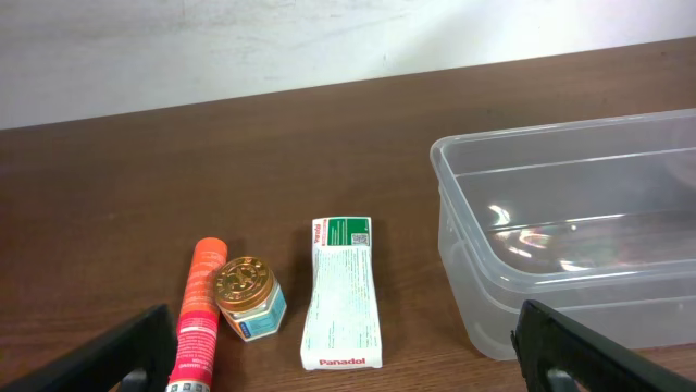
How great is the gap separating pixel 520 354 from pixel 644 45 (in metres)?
0.77

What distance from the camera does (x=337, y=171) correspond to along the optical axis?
16.02 inches

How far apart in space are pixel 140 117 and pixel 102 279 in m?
0.34

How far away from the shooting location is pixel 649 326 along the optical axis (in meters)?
0.21

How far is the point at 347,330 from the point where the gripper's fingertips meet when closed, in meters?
0.14

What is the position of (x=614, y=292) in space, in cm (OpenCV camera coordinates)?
(14.2, 5.1, 18.7)

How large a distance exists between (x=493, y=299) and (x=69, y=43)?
2.113 ft

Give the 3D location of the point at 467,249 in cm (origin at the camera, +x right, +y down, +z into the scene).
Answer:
(6.9, 3.1, 20.8)

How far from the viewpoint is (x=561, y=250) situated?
291 millimetres

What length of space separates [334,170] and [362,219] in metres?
0.12

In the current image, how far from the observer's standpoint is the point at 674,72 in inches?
20.66

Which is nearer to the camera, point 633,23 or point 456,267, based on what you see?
point 456,267

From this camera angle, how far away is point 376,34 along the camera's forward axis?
55.7 centimetres

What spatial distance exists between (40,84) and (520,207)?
0.69 m

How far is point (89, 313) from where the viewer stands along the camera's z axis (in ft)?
0.94

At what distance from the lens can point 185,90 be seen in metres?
0.57

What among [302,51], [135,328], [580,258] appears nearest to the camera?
[135,328]

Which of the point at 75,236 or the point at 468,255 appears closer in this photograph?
the point at 468,255

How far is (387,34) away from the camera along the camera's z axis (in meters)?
0.56

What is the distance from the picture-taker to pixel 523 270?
0.926 ft

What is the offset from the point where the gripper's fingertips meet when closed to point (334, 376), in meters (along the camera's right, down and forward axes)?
(-0.009, 0.084, 0.137)

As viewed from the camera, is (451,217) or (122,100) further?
(122,100)

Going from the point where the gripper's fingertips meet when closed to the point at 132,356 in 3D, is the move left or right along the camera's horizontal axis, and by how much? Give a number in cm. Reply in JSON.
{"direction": "left", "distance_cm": 4.7}

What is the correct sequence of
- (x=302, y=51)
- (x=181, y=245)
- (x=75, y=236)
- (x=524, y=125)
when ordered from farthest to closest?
(x=302, y=51), (x=524, y=125), (x=75, y=236), (x=181, y=245)

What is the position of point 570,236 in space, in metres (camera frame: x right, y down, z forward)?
(0.190, 0.034, 0.302)

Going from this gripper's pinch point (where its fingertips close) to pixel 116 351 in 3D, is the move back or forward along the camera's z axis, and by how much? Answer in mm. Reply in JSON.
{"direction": "back", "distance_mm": 23}

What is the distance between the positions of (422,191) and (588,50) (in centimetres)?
49.8
